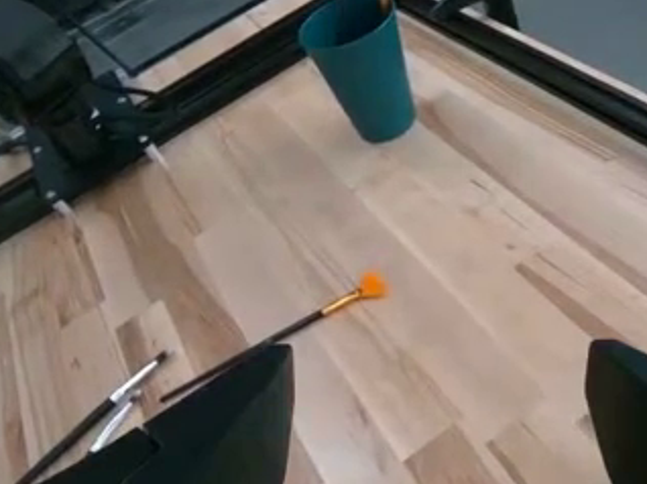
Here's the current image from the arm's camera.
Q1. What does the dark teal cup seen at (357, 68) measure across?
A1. about 6.4 cm

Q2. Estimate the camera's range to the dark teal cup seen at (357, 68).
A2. about 52.1 cm

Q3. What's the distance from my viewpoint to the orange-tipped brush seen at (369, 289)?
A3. about 47.5 cm

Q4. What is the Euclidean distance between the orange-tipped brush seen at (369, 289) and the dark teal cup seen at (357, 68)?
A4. about 17.9 cm

